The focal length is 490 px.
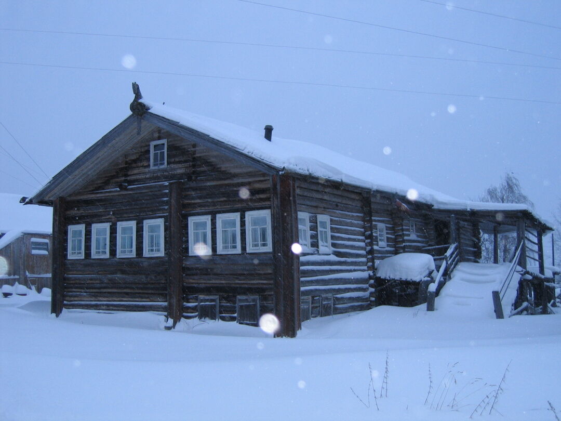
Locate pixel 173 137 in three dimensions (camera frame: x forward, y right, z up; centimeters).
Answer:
(1586, -343, 233)

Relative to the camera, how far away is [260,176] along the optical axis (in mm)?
14086

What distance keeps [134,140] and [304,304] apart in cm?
785

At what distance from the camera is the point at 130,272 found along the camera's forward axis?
16703 millimetres

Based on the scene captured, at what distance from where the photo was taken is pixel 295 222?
44.2ft

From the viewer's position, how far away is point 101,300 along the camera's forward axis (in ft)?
57.3

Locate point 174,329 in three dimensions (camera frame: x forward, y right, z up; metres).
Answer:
(15.02, -3.23, -3.61)

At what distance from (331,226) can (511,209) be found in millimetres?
6720

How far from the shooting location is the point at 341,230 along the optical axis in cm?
1647

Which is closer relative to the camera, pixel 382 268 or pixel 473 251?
pixel 382 268

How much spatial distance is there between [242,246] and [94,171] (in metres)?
6.73

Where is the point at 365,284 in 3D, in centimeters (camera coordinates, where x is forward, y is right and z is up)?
(1762, 303, -262)

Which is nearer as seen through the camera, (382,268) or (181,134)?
(181,134)

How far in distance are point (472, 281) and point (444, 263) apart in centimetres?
121

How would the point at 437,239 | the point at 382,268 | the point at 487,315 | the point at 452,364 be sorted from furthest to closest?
the point at 437,239
the point at 382,268
the point at 487,315
the point at 452,364

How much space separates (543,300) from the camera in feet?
64.0

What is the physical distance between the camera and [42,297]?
29672mm

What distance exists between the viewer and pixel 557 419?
16.7ft

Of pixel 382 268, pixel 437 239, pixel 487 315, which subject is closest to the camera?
pixel 487 315

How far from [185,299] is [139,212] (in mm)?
3477

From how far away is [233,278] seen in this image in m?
14.4

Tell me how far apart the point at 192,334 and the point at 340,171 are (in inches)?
251

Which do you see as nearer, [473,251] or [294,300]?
[294,300]
